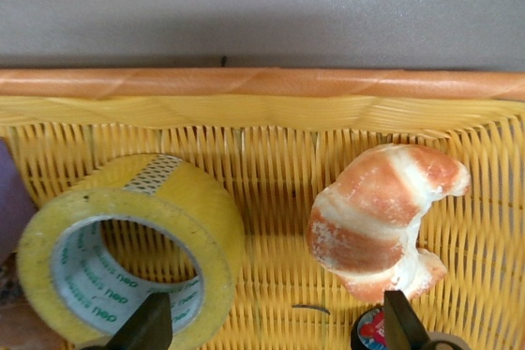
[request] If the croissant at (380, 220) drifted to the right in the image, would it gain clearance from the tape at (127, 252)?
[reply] yes
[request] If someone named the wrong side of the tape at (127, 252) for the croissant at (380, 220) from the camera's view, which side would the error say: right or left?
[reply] left
